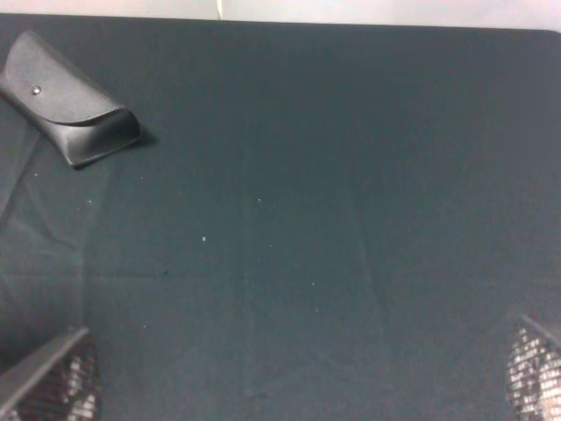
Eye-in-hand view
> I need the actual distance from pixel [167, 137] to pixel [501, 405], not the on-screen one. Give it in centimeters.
36.5 centimeters
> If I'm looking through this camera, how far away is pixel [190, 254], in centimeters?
43.4 centimeters
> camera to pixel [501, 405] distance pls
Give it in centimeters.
36.5 centimeters
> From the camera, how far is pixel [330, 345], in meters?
0.388 meters
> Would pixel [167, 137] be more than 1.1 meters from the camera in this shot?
no
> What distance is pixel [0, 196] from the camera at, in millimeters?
467 millimeters
